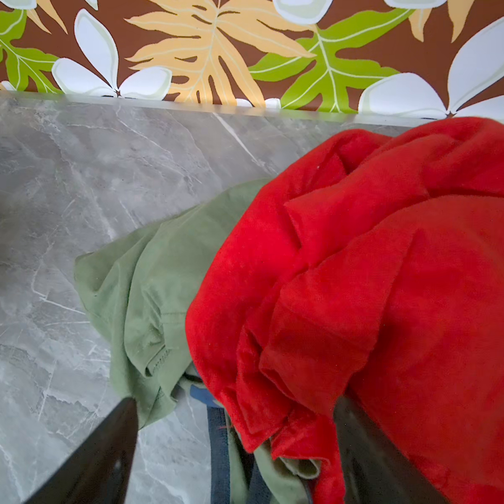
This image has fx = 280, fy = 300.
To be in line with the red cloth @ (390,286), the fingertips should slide 6.3 cm right.
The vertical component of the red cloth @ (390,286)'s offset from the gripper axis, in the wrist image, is 2.5 cm up.
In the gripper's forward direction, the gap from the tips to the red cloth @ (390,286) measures 3.2 cm.
